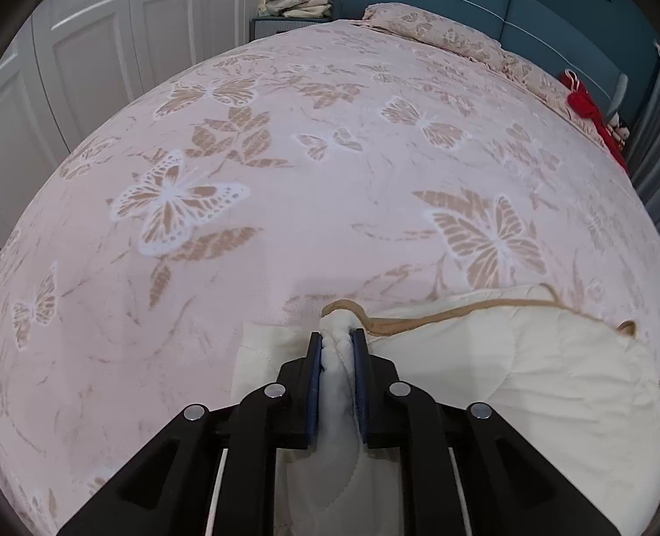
Guess how far the point at 116,323 is from the lens. A rough figure will do. Answer: That's 123 mm.
Which has the larger distance to the camera, the point at 503,275 or the point at 466,212? Answer: The point at 466,212 is more distant.
Is the point at 231,172 more remote from the camera than the point at 237,118? (yes/no) Answer: no
What's the depth to the point at 346,56? A rough figure will do. Answer: 438 mm, roughly.
Q: distance between the point at 237,118 and the point at 503,275? A rough figure will do. Answer: Somewhere around 299 mm.
Give the depth of the point at 425,246 relative to the camera. A rough figure will do. Answer: The point at 425,246 sits about 188 mm away.
